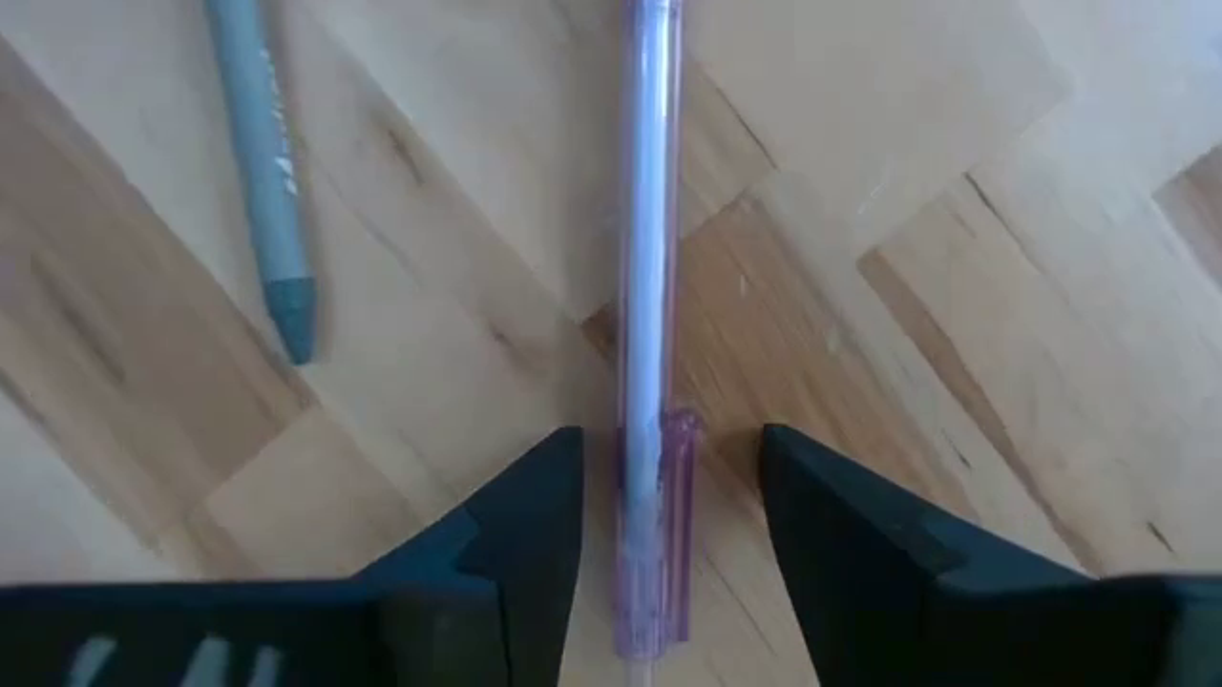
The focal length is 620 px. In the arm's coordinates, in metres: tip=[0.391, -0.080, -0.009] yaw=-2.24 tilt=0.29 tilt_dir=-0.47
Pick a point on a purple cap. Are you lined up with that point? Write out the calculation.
Purple cap: at (676, 544)
Where the gripper would land: (682, 449)
Gap right in the picture: about -0.001 m
Gap up in the picture: about -0.017 m
Picture right, in the arm's axes = (cos(yaw), sin(yaw)) = (cos(-2.24), sin(-2.24)) = (-0.620, -0.784)
Picture up, in the arm's axes = (-sin(yaw), cos(yaw)) = (0.784, -0.620)
Move = gap right * picture right + gap up * picture up = -0.001 * (-0.620, -0.784) + (-0.017) * (0.784, -0.620) = (-0.013, 0.011) m
New position = tip + move = (0.391, -0.080) + (-0.013, 0.011) = (0.378, -0.069) m
Length of the move = sqrt((-0.013)^2 + 0.011^2) = 0.017 m
Lined up (within 0.02 m)? 0.017 < 0.02, so yes
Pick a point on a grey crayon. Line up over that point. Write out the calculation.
Grey crayon: at (264, 172)
Where the gripper would land: (682, 449)
Gap right in the picture: about -0.070 m
Gap up in the picture: about 0.047 m
Picture right, in the arm's axes = (cos(yaw), sin(yaw)) = (cos(-2.24), sin(-2.24)) = (-0.620, -0.784)
Picture up, in the arm's axes = (-sin(yaw), cos(yaw)) = (0.784, -0.620)
Move = gap right * picture right + gap up * picture up = -0.070 * (-0.620, -0.784) + 0.047 * (0.784, -0.620) = (0.080, 0.026) m
New position = tip + move = (0.391, -0.080) + (0.080, 0.026) = (0.471, -0.054) m
Length of the move = sqrt(0.080^2 + 0.026^2) = 0.084 m
Lined up already (within 0.02 m)? 0.084 >= 0.02, so no
